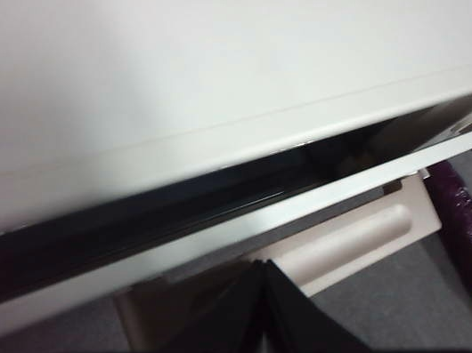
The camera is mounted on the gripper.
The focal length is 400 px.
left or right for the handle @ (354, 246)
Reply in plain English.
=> Relative to the gripper, the handle @ (354, 246) is on the right.
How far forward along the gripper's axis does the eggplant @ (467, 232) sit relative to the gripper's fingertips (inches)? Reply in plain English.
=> Along the gripper's pointing direction, the eggplant @ (467, 232) lies ahead of the fingertips by 9 inches.
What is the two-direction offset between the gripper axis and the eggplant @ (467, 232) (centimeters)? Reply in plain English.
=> To line the gripper up with the eggplant @ (467, 232) in its own frame, it should move 19 centimeters to the right and 9 centimeters down.
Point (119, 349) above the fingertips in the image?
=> Nope.
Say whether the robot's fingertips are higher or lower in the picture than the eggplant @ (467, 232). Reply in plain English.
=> In the picture, the robot's fingertips appear lower than the eggplant @ (467, 232).
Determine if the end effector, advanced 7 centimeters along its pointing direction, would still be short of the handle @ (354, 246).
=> Nope.
